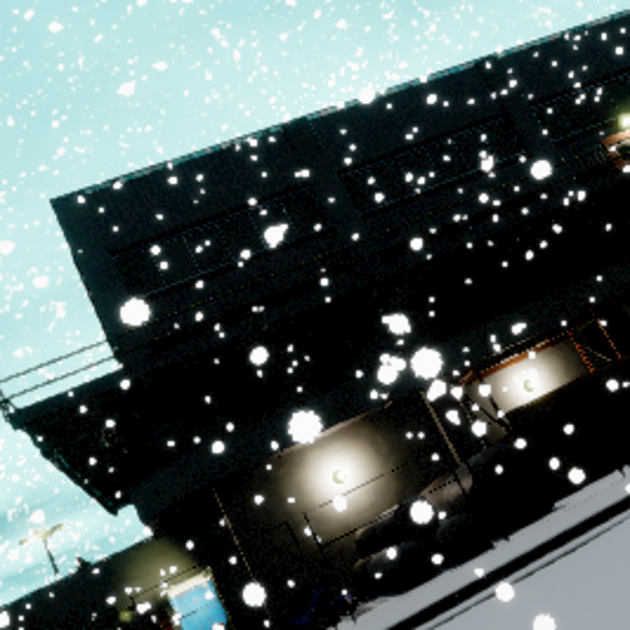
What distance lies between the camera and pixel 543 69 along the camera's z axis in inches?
1142

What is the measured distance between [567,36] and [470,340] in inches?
497

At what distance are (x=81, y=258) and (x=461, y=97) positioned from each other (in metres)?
14.7

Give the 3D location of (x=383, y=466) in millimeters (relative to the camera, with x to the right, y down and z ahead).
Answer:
(2124, 4609, 22665)

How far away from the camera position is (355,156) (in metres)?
26.6

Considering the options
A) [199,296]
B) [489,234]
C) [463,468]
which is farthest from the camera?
[199,296]

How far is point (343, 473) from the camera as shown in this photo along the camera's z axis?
2209 cm

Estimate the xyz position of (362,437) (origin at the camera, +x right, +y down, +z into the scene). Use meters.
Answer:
(1.49, 3.78, 22.92)

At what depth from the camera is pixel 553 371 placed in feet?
80.1

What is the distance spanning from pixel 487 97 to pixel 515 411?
55.6 feet

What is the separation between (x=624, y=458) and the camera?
14556 mm

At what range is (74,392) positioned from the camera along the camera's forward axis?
1924 centimetres

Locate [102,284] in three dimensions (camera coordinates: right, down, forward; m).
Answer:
(-6.47, -0.91, 23.62)

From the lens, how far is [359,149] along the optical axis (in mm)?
26725

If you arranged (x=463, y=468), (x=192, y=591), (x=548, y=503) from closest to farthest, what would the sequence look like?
(x=548, y=503) < (x=463, y=468) < (x=192, y=591)

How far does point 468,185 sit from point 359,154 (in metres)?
3.98

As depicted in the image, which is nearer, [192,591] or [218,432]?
[218,432]

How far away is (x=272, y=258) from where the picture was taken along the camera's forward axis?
81.4 ft

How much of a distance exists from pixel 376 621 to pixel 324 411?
1023cm

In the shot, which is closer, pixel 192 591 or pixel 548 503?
pixel 548 503

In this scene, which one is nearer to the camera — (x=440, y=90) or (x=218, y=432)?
(x=218, y=432)

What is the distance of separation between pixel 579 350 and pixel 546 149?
7658 millimetres

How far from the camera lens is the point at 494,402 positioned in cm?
2173
